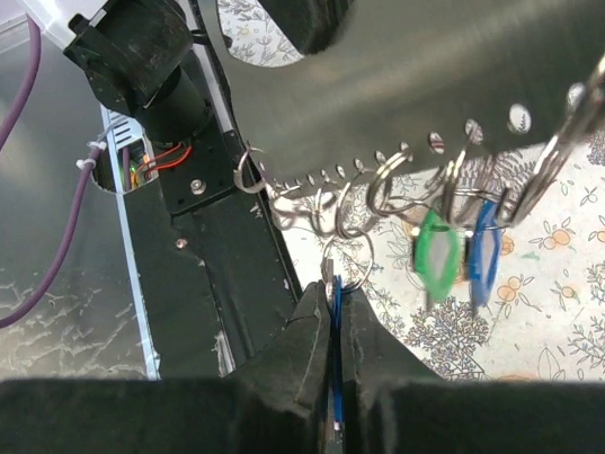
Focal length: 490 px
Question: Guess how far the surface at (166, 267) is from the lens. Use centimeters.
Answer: About 43.1 centimeters.

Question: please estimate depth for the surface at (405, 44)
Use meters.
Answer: About 0.085 meters.

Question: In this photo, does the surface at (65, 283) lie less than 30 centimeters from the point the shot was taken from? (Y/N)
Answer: N.

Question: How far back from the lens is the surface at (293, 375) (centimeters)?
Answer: About 7.8 centimeters.

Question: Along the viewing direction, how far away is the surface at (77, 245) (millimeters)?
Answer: About 472 millimeters.

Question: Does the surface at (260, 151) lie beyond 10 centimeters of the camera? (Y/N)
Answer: Y.

